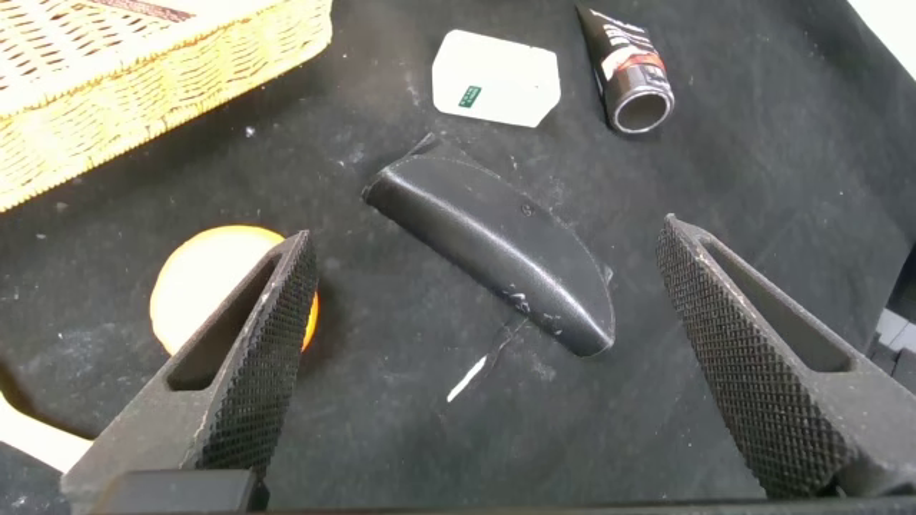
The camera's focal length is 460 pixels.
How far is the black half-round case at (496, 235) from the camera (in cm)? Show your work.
Actual size ≈ 16.5 cm
Edges: (394, 161), (614, 321)
Size in the image = √((614 − 394)² + (321 − 161)²) = 272 px
Distance = focal length × actual size / size in the image = 460 × 16.5 / 272 = 27.9 cm
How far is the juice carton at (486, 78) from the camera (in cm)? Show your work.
Actual size ≈ 8.9 cm
Edges: (433, 67), (559, 93)
Size in the image = √((559 − 433)² + (93 − 67)²) = 129 px
Distance = focal length × actual size / size in the image = 460 × 8.9 / 129 = 31.7 cm
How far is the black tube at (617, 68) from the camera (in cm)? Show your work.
Actual size ≈ 5.2 cm
Edges: (594, 75), (659, 56)
Size in the image = √((659 − 594)² + (75 − 56)²) = 68 px
Distance = focal length × actual size / size in the image = 460 × 5.2 / 68 = 35.2 cm
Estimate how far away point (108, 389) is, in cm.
22.0
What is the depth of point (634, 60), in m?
0.357
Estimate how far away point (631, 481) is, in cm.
29.6
